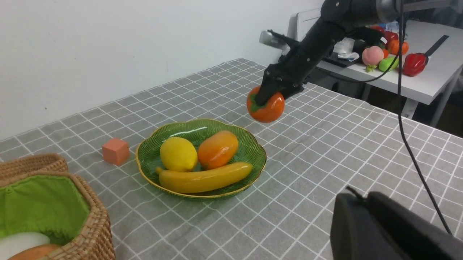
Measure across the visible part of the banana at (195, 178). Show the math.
Actual size ~ 16.2 cm
Endpoints: (159, 181), (246, 175)
Apparent size = sqrt((246 - 159)**2 + (181 - 175)**2) = 87 px
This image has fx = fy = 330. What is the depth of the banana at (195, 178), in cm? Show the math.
Depth = focal length * actual size / apparent size = 330 * 16.2 / 87 = 61.4 cm
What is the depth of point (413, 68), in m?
1.233
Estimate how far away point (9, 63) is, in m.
0.655
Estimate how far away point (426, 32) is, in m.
1.804
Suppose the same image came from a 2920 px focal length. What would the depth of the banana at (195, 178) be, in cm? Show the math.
Depth = focal length * actual size / apparent size = 2920 * 16.2 / 87 = 543.7 cm
